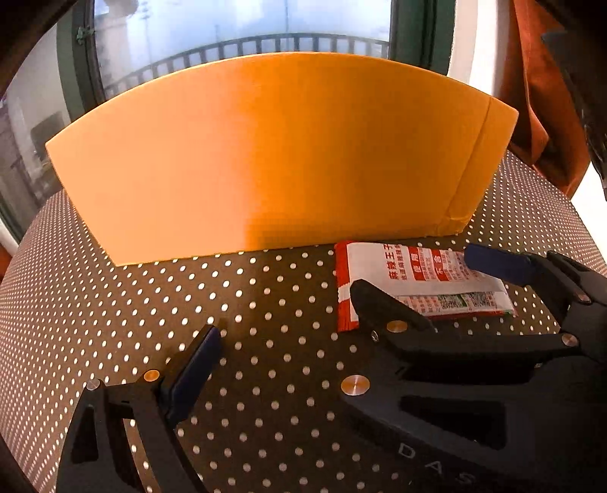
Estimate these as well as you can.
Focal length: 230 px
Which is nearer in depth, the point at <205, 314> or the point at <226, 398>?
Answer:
The point at <226, 398>.
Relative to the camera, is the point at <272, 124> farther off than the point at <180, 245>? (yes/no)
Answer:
No.
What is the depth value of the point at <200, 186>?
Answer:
102 millimetres.
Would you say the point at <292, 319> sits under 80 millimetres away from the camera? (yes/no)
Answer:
No.
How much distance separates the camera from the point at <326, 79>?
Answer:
67 millimetres.
